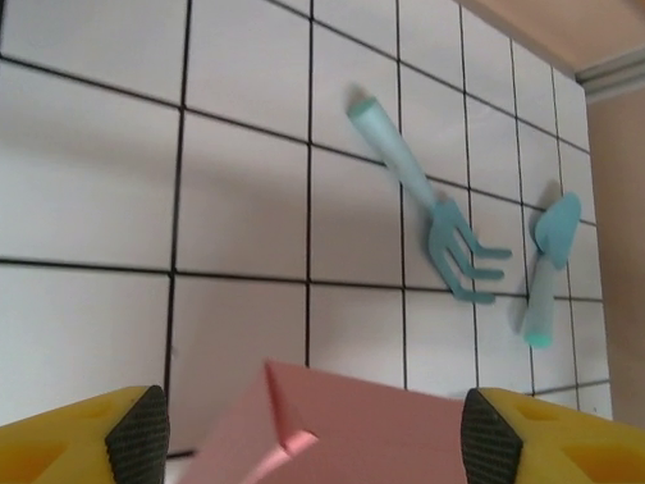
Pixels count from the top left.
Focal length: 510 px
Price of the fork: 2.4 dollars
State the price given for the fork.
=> The fork's price is given as 2.4 dollars.
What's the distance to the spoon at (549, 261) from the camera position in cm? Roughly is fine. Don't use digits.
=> Fifty-six centimetres
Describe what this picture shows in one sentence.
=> A gripper with yellow and black fingers is above a white surface with a black grid, where a blue-green toy-like fork, a smaller blue-green spoon- or spade-shaped utensil and a pink box-like object can be seen.
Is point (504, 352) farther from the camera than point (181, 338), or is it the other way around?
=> Point (504, 352)
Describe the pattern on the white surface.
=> It has dark lines crossing to form a grid of squares, like tiles.
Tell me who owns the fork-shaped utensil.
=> Can't tell from the photo.
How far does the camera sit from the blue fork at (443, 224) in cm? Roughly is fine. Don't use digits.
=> Forty-five centimetres
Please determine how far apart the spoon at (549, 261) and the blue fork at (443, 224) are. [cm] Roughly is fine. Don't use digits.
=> Eighteen centimetres
